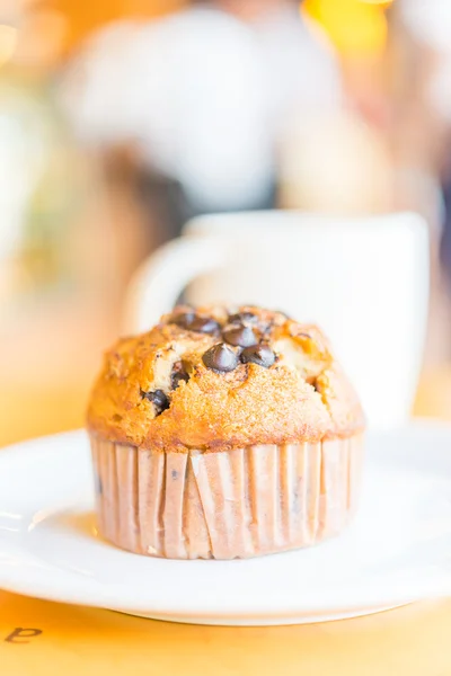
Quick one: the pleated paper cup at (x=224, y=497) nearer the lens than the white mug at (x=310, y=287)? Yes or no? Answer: Yes
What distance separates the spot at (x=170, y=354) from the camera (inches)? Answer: 16.4 in
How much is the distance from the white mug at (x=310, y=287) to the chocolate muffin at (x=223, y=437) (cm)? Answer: 17.5 cm
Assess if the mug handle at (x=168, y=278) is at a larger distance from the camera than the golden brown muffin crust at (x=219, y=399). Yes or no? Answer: Yes
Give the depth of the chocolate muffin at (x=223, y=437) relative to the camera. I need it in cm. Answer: 40.2 cm
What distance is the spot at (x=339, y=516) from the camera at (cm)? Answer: 41.7 cm
